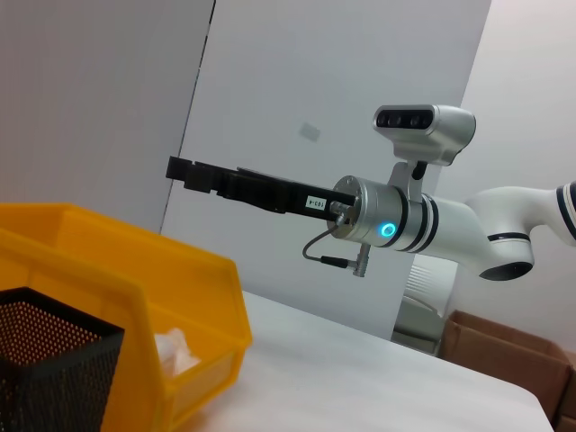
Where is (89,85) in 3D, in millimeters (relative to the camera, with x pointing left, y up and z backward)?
(221, 153, -637)

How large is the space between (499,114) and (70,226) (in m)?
2.556

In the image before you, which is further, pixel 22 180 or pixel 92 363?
pixel 22 180

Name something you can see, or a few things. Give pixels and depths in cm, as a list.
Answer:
- trash can (136,288): 34.6 cm
- paper ball (175,349): 46.7 cm

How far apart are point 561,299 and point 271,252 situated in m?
2.339

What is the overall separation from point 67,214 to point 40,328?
8.98 inches

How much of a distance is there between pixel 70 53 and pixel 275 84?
0.342 m

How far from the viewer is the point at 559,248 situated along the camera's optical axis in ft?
8.890

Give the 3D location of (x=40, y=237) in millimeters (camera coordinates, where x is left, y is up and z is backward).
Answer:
(219, -17, -501)

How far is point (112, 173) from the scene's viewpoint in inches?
28.78

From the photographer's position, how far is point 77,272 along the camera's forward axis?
14.31 inches

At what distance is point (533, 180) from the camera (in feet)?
8.828

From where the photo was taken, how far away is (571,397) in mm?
2283

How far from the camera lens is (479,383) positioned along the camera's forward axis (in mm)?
719

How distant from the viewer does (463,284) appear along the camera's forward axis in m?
2.800

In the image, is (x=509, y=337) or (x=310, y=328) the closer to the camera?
(x=310, y=328)

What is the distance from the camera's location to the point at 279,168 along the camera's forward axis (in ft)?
2.838

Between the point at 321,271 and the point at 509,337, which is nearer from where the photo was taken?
the point at 321,271
